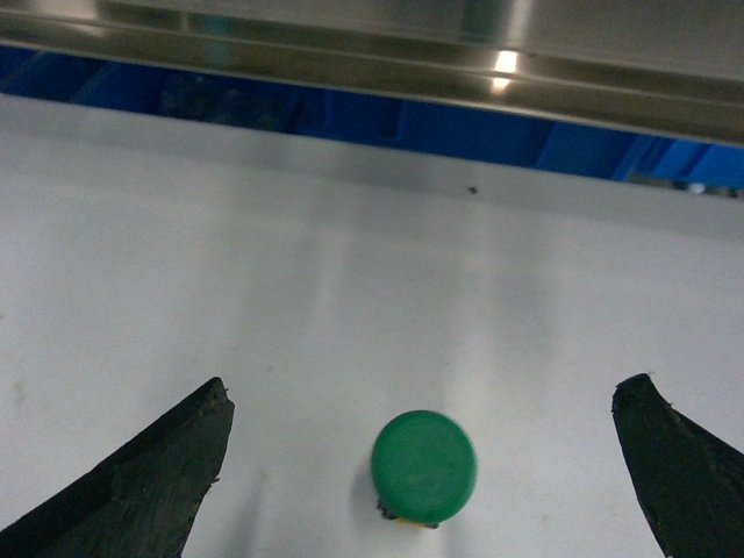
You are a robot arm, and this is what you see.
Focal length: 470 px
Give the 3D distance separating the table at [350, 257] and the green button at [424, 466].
around 0.152 metres
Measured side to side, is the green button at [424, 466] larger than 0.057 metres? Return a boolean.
false
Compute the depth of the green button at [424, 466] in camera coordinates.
around 0.158 metres
